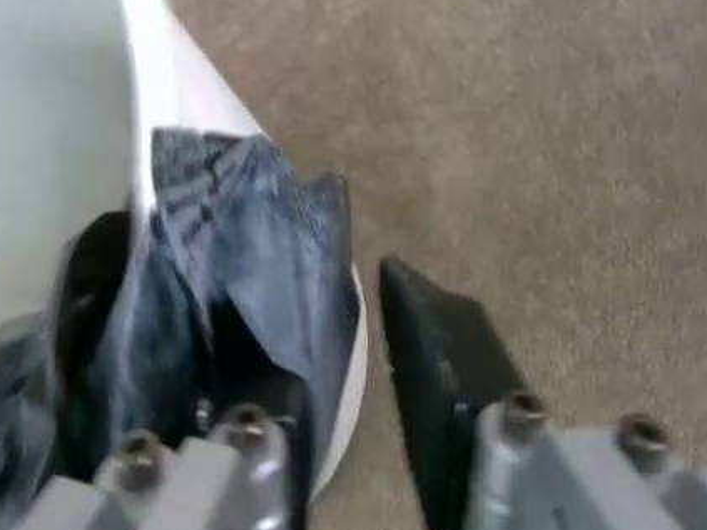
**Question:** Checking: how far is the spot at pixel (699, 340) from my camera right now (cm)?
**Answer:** About 31.4 cm.

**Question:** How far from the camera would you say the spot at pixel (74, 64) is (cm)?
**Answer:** About 26.5 cm.

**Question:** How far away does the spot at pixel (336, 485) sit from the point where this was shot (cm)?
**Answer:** About 36.3 cm.

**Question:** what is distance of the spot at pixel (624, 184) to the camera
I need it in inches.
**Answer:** About 13.3 in.

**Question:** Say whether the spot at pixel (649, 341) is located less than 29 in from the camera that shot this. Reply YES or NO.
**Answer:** YES.

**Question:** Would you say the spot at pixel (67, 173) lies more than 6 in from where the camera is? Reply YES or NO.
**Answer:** YES.

